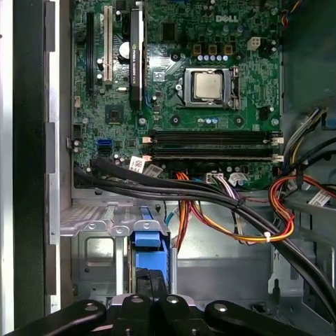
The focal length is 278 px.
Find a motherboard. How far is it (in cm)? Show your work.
Pixel: (189, 84)
Opposite edges: (73, 94), (280, 94)
Size in the image = 280 - 73 = 207 px
Physical size: about 24.4 cm
Distance from the camera = focal length * physical size / size in the image = 278 * 24.4 / 207 = 32.8 cm
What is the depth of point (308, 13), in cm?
28.7
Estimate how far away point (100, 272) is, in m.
0.34
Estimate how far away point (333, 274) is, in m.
0.24
